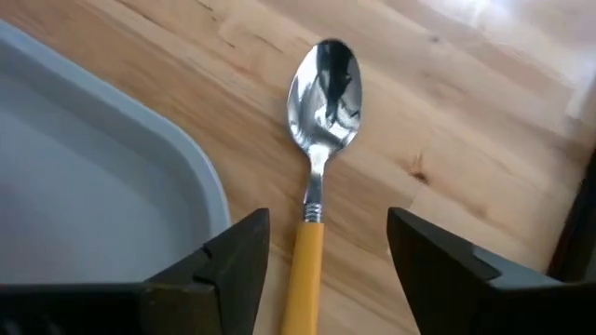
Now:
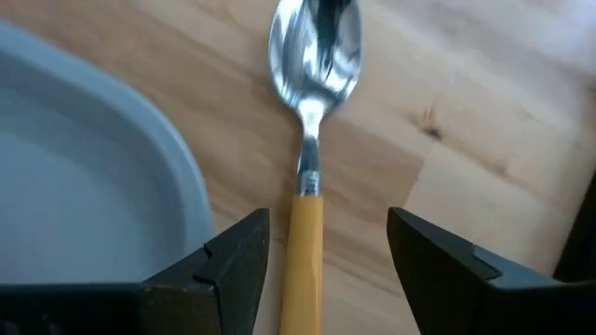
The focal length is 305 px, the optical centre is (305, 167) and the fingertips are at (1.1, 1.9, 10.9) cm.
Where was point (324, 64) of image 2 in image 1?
[330, 119]
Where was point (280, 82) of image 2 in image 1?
[295, 129]
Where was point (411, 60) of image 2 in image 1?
[403, 116]
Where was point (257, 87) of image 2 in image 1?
[276, 132]
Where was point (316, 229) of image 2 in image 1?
[316, 250]
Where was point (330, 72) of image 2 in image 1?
[334, 123]
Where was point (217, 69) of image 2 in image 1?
[246, 116]
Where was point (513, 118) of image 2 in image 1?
[492, 169]
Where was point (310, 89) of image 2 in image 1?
[319, 136]
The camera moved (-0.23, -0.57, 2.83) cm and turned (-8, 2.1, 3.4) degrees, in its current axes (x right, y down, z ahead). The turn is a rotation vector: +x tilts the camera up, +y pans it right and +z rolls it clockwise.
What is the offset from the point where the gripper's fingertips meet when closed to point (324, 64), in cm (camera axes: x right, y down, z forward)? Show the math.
Same point in image 1: (330, 119)
Lens distortion: small
With the camera's turn undone = (330, 119) rotated by (8, -2.1, -3.4) degrees = (315, 73)
Parallax in x = 315 − 324 = -9 px, too small to triangulate
Depth by eye ≈ 13.5 cm
Right of the camera = (x − centre x) × depth ÷ focal length = (324 − 305) × 13.5 ÷ 305 = 0.8 cm
Down from the camera = (y − centre y) × depth ÷ focal length = (64 − 167) × 13.5 ÷ 305 = -4.6 cm
Offset = (right, down, depth) − fingertips = (0.8, -4.6, 13.5) − (1.1, 1.9, 10.9) = (-0.3, -6.5, 2.6) cm
Would the fingertips close on that exact spot? no
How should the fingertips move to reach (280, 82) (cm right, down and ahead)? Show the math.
Same point in image 1: (295, 129)
Lens distortion: small
With the camera's turn undone = (295, 129) rotated by (8, -2.1, -3.4) degrees = (280, 86)
Parallax in y = 86 − 82 = 4 px, too small to triangulate
Depth by eye ≈ 13.4 cm
Right of the camera = (x − centre x) × depth ÷ focal length = (280 − 305) × 13.4 ÷ 305 = -1.1 cm
Down from the camera = (y − centre y) × depth ÷ focal length = (82 − 167) × 13.4 ÷ 305 = -3.7 cm
Offset = (right, down, depth) − fingertips = (-1.1, -3.7, 13.4) − (1.1, 1.9, 10.9) = (-2.2, -5.6, 2.5) cm
Would the fingertips close on that exact spot? no
